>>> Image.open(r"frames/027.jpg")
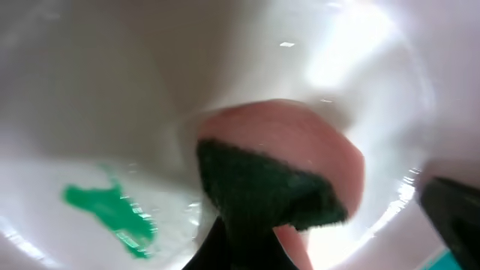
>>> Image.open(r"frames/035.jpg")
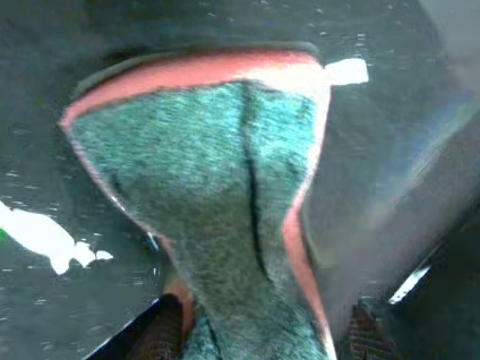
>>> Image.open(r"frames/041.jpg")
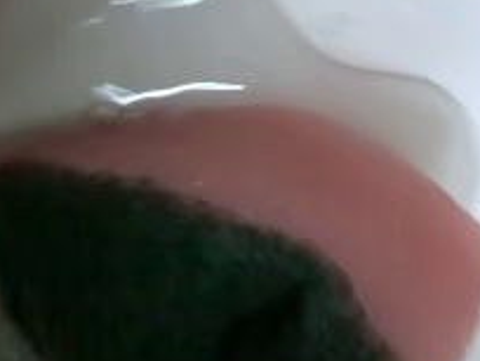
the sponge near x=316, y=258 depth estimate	10 cm.
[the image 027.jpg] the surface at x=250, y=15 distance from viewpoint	7 cm.
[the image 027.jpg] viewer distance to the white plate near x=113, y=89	7 cm.
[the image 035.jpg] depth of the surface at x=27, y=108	8 cm.
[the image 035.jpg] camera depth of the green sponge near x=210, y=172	8 cm.
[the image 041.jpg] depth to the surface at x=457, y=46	9 cm.
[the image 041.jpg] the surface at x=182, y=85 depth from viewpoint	9 cm.
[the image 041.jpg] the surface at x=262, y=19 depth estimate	9 cm.
